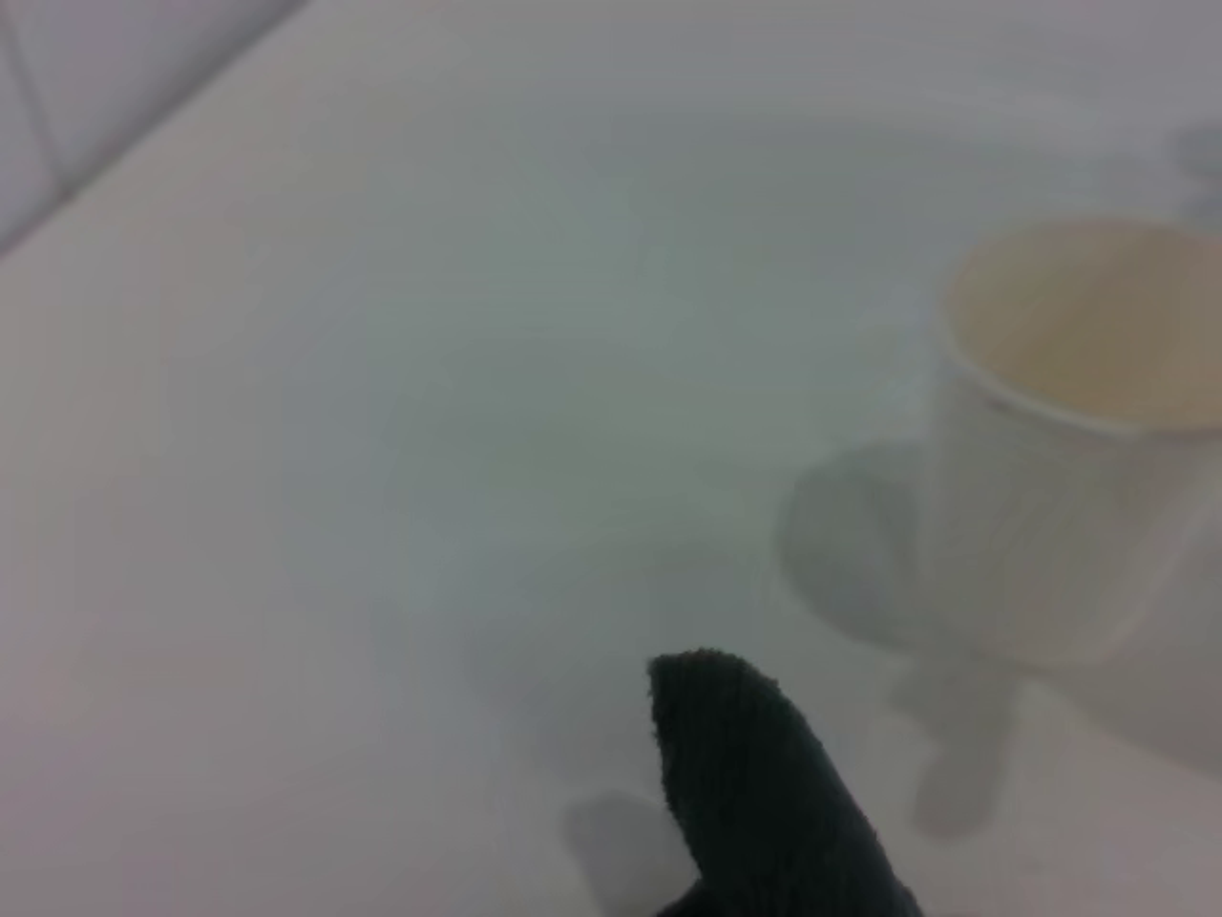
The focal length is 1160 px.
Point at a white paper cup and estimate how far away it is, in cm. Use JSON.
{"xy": [1075, 463], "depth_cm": 21.2}
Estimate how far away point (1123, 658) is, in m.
0.268
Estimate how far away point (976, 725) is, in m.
0.256
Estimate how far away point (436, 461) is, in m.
0.319
